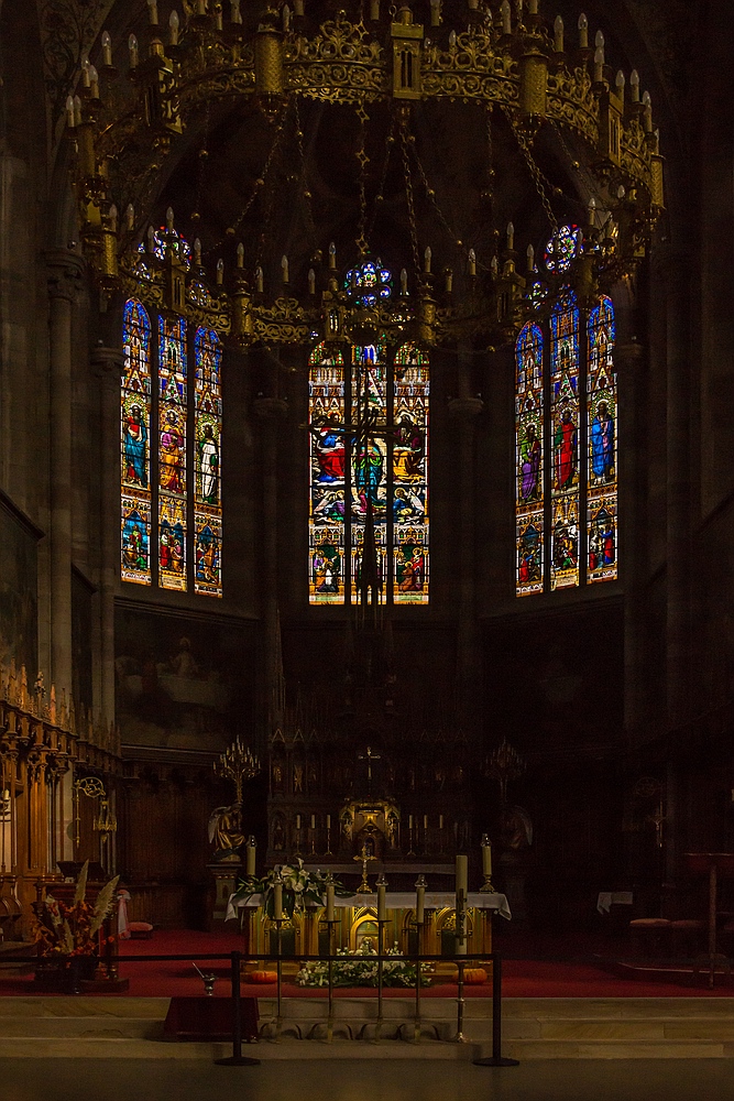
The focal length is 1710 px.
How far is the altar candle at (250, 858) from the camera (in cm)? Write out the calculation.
Endpoints: (251, 835), (250, 875)
Actual span ~ 37.2 cm
Span in pixels = sqrt((251 - 250)**2 + (875 - 835)**2) = 40 px
Depth = focal length * actual span / span in pixels = 1710 * 37.2 / 40 = 1590.3 cm
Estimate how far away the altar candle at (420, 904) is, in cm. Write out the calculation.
Endpoints: (420, 879), (420, 924)
Actual span ~ 35.6 cm
Span in pixels = 924 - 879 = 45 px
Depth = focal length * actual span / span in pixels = 1710 * 35.6 / 45 = 1352.8 cm
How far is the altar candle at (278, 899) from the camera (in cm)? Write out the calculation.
Endpoints: (277, 882), (278, 921)
Actual span ~ 29.6 cm
Span in pixels = sqrt((278 - 277)**2 + (921 - 882)**2) = 39 px
Depth = focal length * actual span / span in pixels = 1710 * 29.6 / 39 = 1297.8 cm
